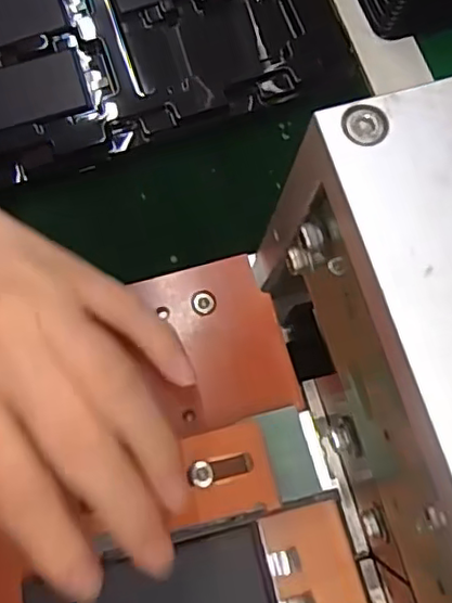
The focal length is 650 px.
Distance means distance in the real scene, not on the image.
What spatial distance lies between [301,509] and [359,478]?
3.5 cm

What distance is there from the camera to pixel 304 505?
251mm

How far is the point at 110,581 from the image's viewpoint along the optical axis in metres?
0.247

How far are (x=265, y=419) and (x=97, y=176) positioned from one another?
0.644ft

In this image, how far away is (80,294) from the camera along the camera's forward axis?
217mm

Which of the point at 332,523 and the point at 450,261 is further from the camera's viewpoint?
the point at 332,523

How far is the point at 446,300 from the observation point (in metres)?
0.135

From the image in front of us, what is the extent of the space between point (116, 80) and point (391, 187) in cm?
28.7

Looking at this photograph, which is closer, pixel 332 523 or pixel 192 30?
pixel 332 523

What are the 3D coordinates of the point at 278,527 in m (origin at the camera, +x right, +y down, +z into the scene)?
(0.017, 0.077, 0.253)

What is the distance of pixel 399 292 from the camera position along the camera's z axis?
136mm

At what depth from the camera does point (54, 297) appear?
21.4cm

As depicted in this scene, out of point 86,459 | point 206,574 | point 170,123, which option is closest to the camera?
point 86,459

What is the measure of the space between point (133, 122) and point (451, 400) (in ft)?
0.949

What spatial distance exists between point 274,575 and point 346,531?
0.029 meters

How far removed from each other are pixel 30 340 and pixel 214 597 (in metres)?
0.115

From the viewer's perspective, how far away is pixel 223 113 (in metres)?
0.380

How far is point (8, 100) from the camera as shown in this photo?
452mm

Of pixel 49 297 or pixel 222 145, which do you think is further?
pixel 222 145

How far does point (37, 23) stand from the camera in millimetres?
381

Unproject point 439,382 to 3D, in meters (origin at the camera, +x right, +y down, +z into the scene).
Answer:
(0.040, 0.014, 0.134)

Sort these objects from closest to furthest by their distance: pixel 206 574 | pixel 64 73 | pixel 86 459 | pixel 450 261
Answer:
pixel 450 261 → pixel 86 459 → pixel 206 574 → pixel 64 73

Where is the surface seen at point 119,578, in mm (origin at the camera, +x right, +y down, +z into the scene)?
(-38, 94, 248)
